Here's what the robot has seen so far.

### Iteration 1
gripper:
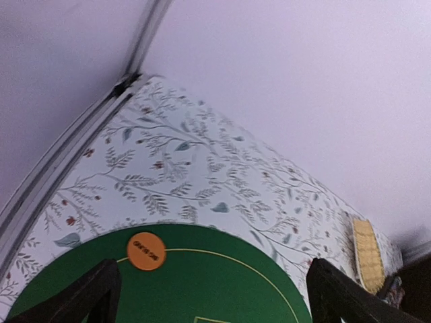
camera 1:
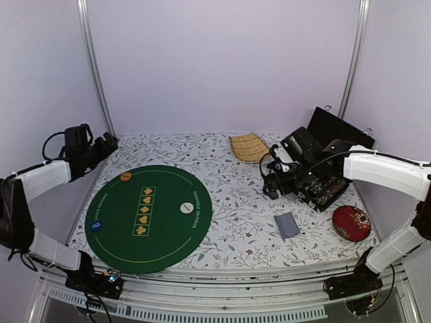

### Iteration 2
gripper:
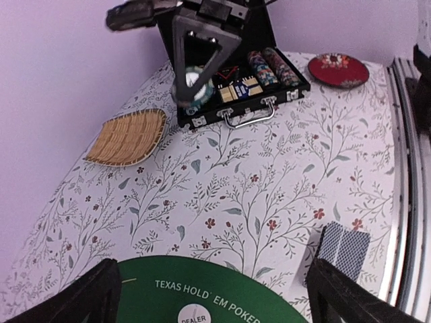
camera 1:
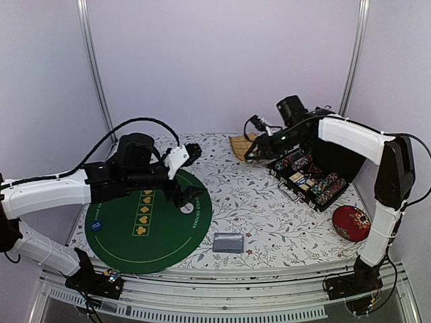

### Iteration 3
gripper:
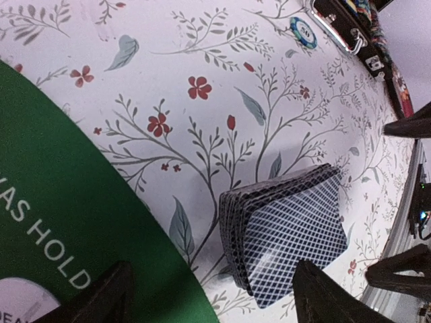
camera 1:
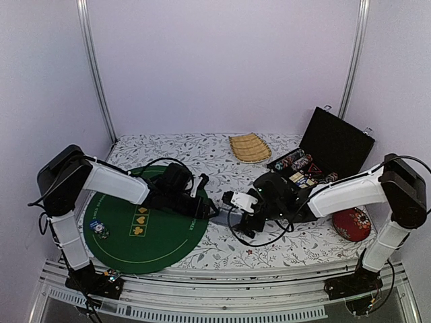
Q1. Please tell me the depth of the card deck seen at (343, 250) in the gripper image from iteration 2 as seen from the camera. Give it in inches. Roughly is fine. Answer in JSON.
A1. {"value_in": 10}

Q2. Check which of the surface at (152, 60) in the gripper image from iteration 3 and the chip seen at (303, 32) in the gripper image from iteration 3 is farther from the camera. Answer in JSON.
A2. {"value": "chip seen at (303, 32) in the gripper image from iteration 3"}

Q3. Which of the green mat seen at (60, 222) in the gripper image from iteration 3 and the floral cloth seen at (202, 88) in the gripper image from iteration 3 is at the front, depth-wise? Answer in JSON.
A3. {"value": "green mat"}

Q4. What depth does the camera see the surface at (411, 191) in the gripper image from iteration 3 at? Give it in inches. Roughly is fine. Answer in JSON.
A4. {"value_in": 13}

